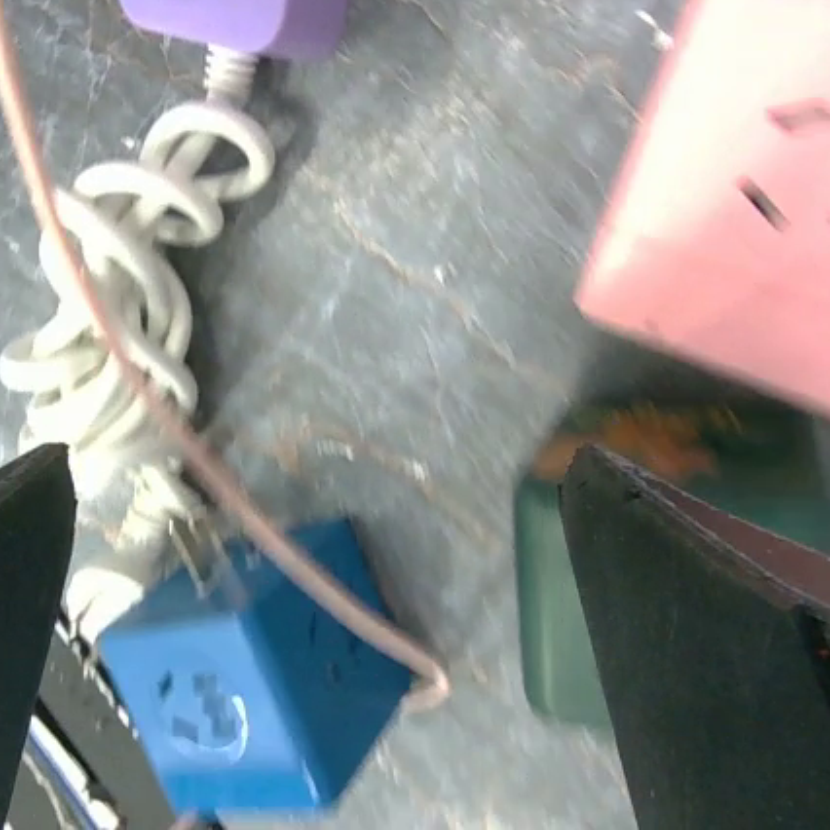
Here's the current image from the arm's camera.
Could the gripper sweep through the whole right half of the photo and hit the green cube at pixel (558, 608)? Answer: Yes
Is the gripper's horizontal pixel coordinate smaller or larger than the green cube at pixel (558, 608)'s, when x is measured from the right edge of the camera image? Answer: Larger
